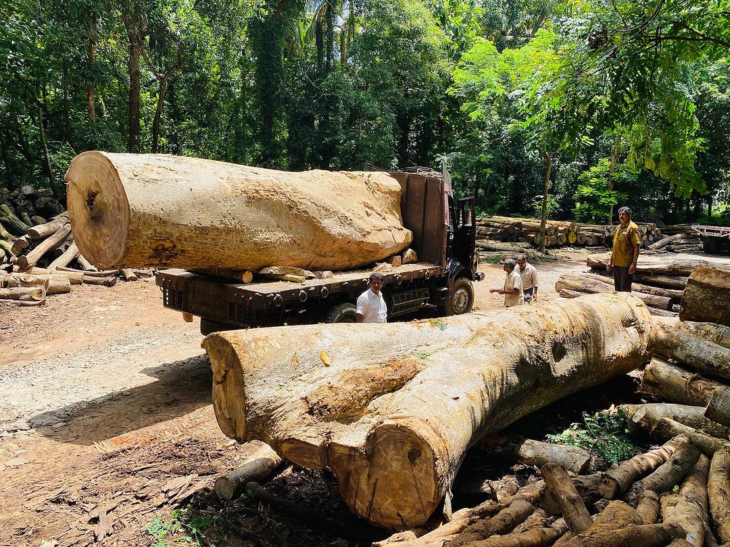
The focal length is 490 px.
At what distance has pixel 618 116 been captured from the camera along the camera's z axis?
466 cm

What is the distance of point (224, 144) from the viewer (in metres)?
19.9

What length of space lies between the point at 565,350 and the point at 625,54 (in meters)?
2.70

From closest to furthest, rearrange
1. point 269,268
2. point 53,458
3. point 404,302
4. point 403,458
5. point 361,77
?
point 403,458
point 53,458
point 269,268
point 404,302
point 361,77

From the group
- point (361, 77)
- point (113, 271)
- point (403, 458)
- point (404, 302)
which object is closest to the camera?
point (403, 458)

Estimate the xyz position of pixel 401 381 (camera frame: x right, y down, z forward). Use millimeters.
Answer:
(278, 828, 3729)

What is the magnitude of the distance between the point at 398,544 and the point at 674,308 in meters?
7.55

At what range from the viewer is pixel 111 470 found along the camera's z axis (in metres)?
4.09

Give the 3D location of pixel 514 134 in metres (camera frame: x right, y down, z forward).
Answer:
(6.21, -5.79, 20.23)

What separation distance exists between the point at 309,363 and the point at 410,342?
3.17 feet

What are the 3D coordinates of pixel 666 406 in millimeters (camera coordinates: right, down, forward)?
(2719, 1205, 4383)

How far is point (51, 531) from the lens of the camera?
3.37 meters

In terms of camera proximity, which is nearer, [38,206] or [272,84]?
[38,206]

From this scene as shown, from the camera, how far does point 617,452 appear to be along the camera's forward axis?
159 inches

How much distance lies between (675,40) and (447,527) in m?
4.53

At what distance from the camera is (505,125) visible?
2047cm

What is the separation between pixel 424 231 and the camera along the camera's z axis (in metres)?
8.50

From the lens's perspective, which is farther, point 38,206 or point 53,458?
point 38,206

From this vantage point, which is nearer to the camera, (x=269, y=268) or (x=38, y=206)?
(x=269, y=268)

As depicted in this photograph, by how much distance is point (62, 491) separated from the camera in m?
3.81

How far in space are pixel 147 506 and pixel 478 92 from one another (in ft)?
64.5

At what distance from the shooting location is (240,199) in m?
5.58

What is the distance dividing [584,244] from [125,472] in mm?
18818
